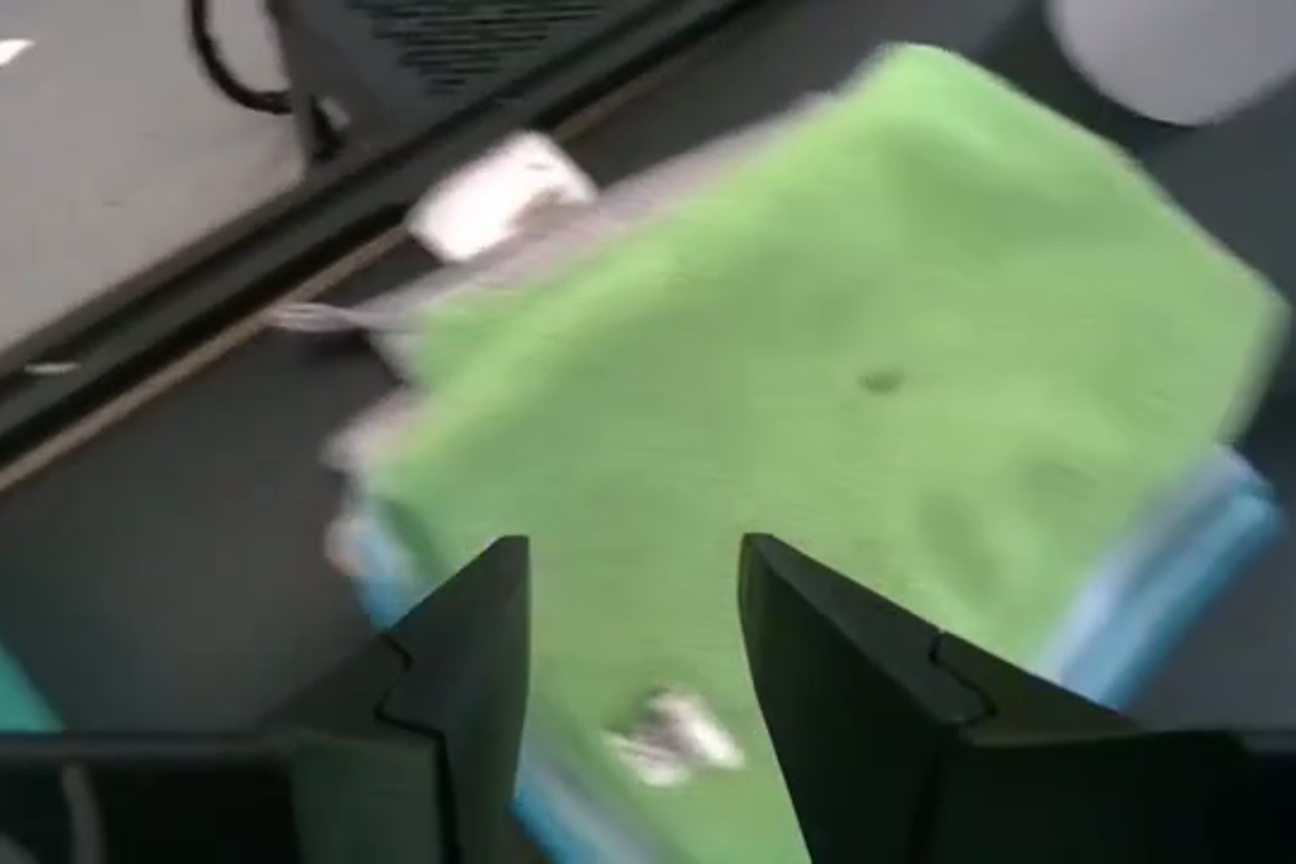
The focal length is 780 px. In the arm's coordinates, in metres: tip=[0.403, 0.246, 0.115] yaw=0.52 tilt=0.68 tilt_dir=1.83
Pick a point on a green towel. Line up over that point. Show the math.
Green towel: pixel (910, 356)
Where the gripper would land: (566, 610)
Error right in the image: about 0.079 m
Error up in the image: about 0.057 m
Image right, in the arm's axes = (cos(yaw), sin(yaw)) = (cos(0.52), sin(0.52)) = (0.868, 0.497)
Image up, in the arm's axes = (-sin(yaw), cos(yaw)) = (-0.497, 0.868)
Move = error right * image right + error up * image up = 0.079 * (0.868, 0.497) + 0.057 * (-0.497, 0.868) = (0.040, 0.089) m
New position = tip + move = (0.403, 0.246) + (0.040, 0.089) = (0.443, 0.335) m
Length of the move = sqrt(0.040^2 + 0.089^2) = 0.098 m
Lined up to begin with (within 0.02 m)? 0.098 >= 0.02, so no
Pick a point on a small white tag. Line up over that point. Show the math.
Small white tag: pixel (526, 178)
Where the gripper would land: (566, 610)
Error right in the image: about -0.001 m
Error up in the image: about 0.143 m
Image right, in the arm's axes = (cos(yaw), sin(yaw)) = (cos(0.52), sin(0.52)) = (0.868, 0.497)
Image up, in the arm's axes = (-sin(yaw), cos(yaw)) = (-0.497, 0.868)
Move = error right * image right + error up * image up = -0.001 * (0.868, 0.497) + 0.143 * (-0.497, 0.868) = (-0.072, 0.124) m
New position = tip + move = (0.403, 0.246) + (-0.072, 0.124) = (0.331, 0.370) m
Length of the move = sqrt((-0.072)^2 + 0.124^2) = 0.143 m
Lined up to begin with (within 0.02 m)? 0.143 >= 0.02, so no
